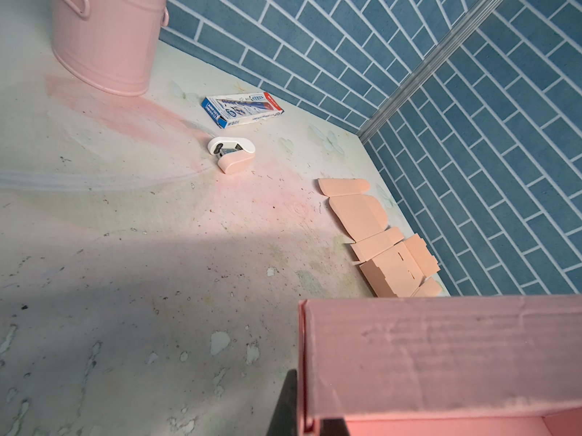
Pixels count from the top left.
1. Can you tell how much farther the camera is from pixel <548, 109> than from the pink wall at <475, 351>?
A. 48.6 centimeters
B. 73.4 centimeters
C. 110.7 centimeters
A.
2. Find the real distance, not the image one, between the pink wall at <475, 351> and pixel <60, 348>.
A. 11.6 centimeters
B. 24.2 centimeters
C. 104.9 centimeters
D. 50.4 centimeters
B.
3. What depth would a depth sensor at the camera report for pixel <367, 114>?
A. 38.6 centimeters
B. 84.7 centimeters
B.
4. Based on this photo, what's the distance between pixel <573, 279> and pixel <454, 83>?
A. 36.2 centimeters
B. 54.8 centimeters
B.
